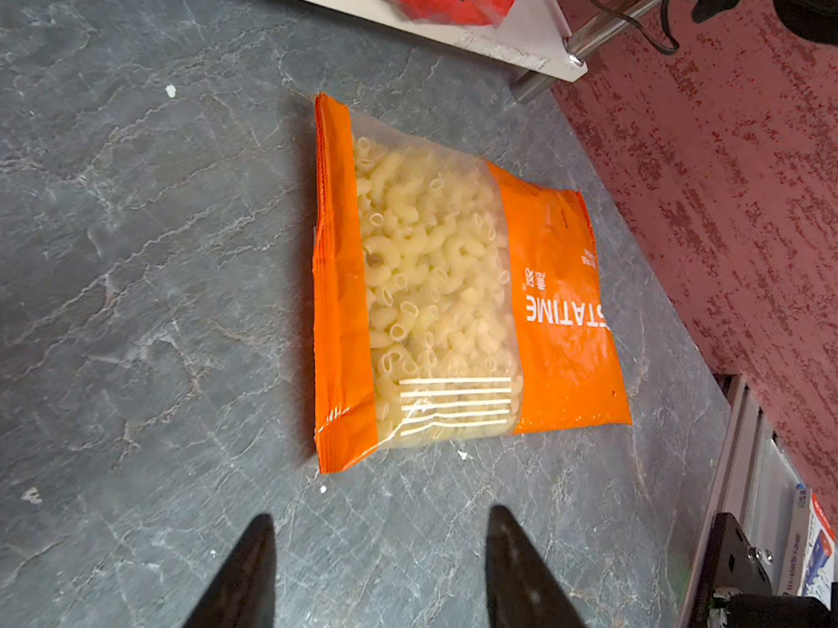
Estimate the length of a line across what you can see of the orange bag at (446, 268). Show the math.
Real size ≈ 16.5 cm
Edge pixels: (425, 141), (474, 437)
Apparent size = √((474 - 425)² + (437 - 141)²) = 300 px
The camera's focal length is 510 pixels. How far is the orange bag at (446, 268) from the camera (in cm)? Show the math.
Depth = focal length × real size / apparent size = 510 × 16.5 / 300 = 28.1 cm
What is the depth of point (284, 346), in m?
0.248
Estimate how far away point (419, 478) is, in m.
0.267
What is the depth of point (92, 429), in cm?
18.6
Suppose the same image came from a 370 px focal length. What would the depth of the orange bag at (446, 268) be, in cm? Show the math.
Depth = focal length × real size / apparent size = 370 × 16.5 / 300 = 20.4 cm
